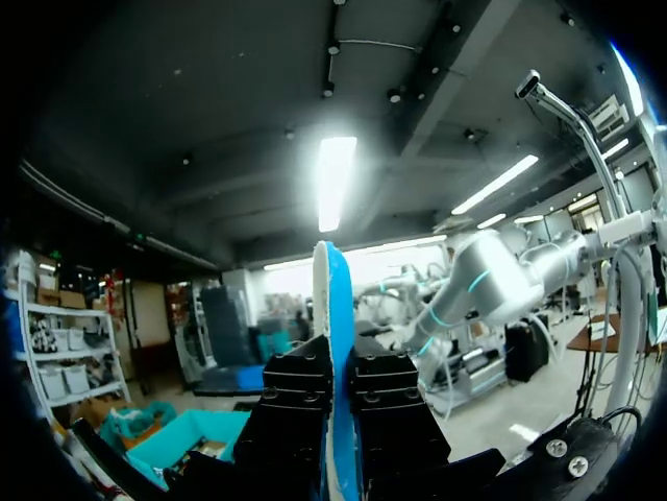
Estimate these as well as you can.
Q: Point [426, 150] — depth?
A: ~2.34 m
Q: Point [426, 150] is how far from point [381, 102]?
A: ~0.91 m
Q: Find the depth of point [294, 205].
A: ~3.38 m
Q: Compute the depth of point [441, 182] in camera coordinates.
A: ~3.16 m
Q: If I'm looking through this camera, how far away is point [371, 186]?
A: ~3.26 m
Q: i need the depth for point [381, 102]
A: ~1.75 m
